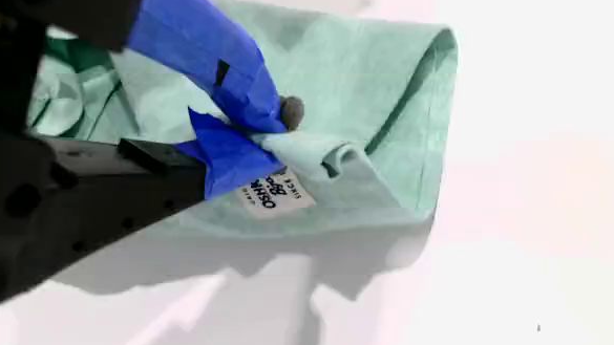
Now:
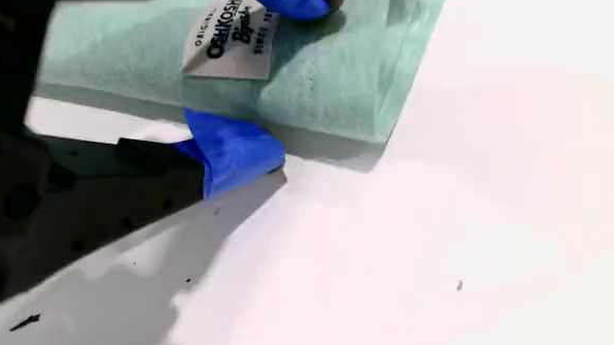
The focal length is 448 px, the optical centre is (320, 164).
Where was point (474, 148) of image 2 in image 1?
[507, 170]
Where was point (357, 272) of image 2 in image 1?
[432, 312]
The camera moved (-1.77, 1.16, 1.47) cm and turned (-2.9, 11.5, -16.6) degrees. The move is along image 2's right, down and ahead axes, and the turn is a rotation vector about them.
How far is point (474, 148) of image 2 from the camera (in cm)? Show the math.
In image 1: (507, 170)
Lens distortion: small
Corrected for the turn = (507, 170) rotated by (2.9, -11.5, 16.6) degrees = (404, 185)
Shift in x = 404 − 474 = -70 px
Pixels from centre = 404 − 320 = 84 px
Depth = (focal length × move right − pixels from centre × move ahead) ÷ shift = (448 × (-1.77) − 84 × 1.47) ÷ (-70) = (-792.96 − 123.48) ÷ (-70) = -916.44 ÷ (-70) = 13.1 cm
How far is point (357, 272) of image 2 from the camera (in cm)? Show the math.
In image 1: (432, 312)
Lens distortion: too large to triangulate
Estimated depth ≈ 12.0 cm
